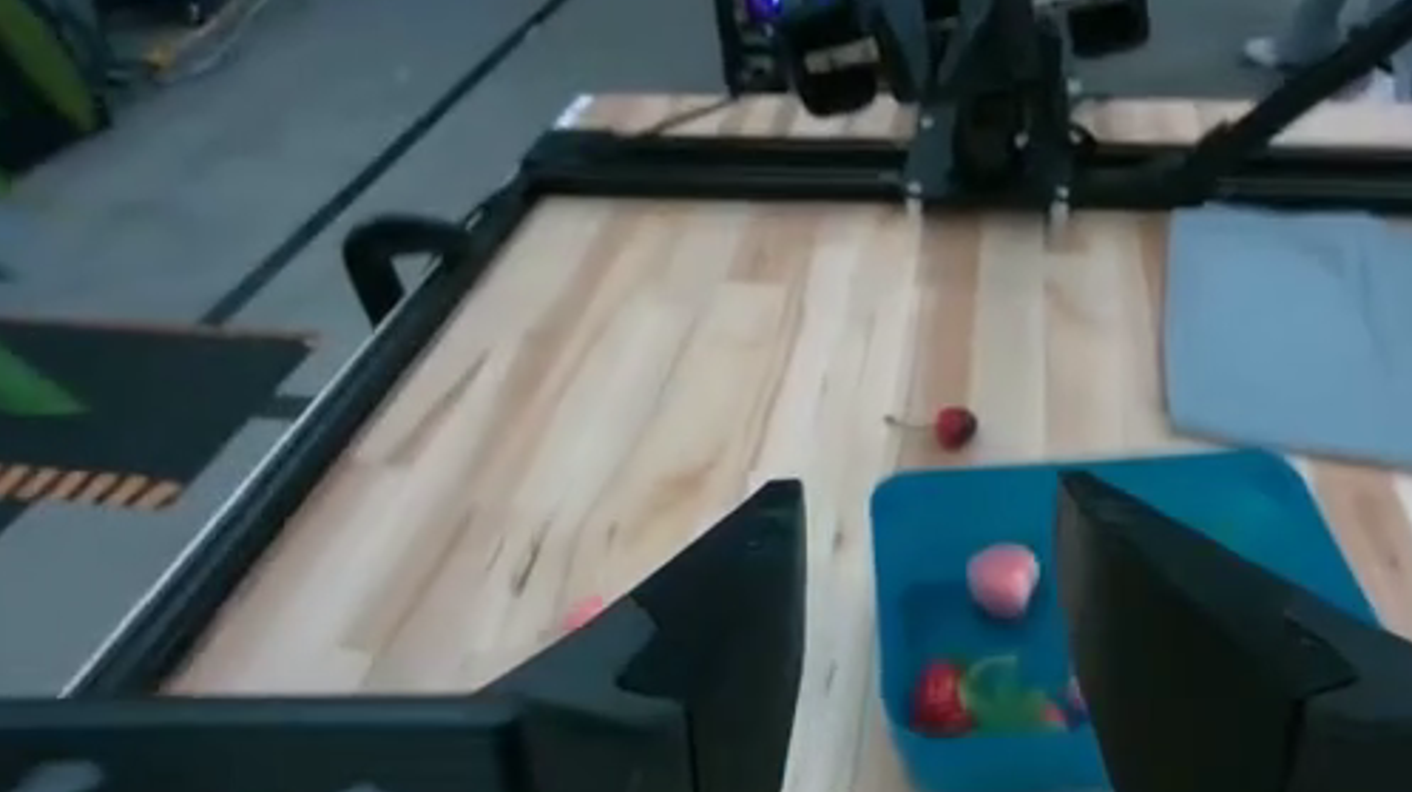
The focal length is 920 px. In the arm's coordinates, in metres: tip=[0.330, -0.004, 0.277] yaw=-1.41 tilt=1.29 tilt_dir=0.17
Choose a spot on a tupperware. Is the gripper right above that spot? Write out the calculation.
Tupperware: pixel (1038, 662)
Spot straight below the gripper: below the picture
Gap right in the picture ≈ 0.066 m
Gap up in the picture ≈ 0.173 m
Picture right, in the arm's axes = (cos(yaw), sin(yaw)) = (cos(-1.41), sin(-1.41)) = (0.160, -0.987)
Picture up, in the arm's axes = (-sin(yaw), cos(yaw)) = (0.987, 0.160)
Move = gap right × picture right + gap up × picture up = 0.066 × (0.160, -0.987) + 0.173 × (0.987, 0.160) = (0.181, -0.037) m
New position = tip + move = (0.330, -0.004) + (0.181, -0.037) = (0.511, -0.041) m
Distance to move = √(0.181² + (-0.037)²) = 0.185 m
Lined up (within 0.02 m)? 0.185 ≥ 0.02, so no
